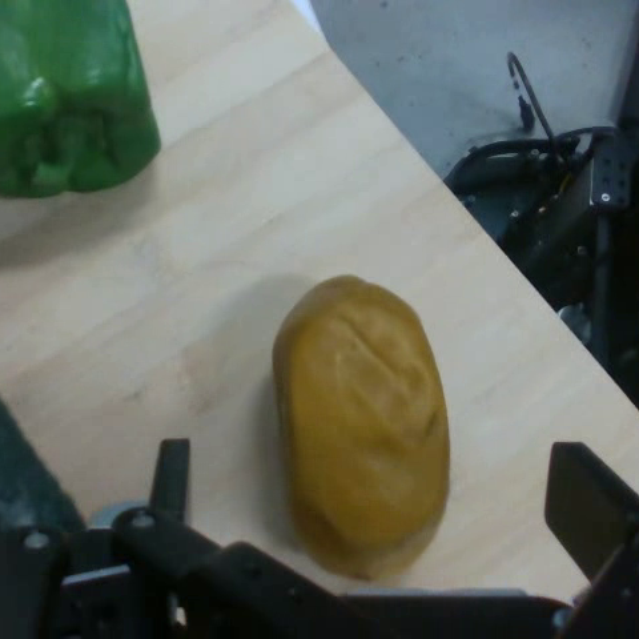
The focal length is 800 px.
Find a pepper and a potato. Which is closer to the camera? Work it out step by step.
Pepper: at (57, 119), depth ≈ 25.5 cm
Potato: at (361, 406), depth ≈ 22.8 cm
Depths: 22.8 < 25.5
Closer to the camera: potato
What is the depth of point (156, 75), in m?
0.322
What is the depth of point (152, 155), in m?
0.293
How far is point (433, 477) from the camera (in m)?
0.225
